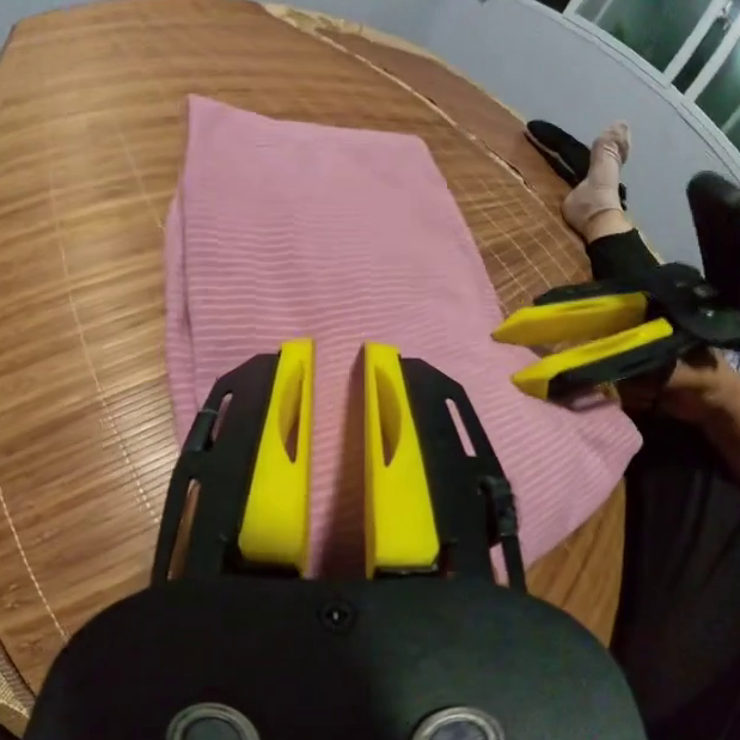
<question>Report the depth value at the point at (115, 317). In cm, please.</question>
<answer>Approximately 15.8 cm.</answer>
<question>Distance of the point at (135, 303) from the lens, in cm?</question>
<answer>Approximately 16.8 cm.</answer>
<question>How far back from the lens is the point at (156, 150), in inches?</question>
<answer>Approximately 8.9 in.</answer>
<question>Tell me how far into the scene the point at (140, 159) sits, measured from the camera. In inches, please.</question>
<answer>Approximately 8.4 in.</answer>
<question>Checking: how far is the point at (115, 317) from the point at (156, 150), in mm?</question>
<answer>Approximately 190 mm.</answer>
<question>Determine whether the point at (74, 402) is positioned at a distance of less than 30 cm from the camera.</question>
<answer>Yes.</answer>
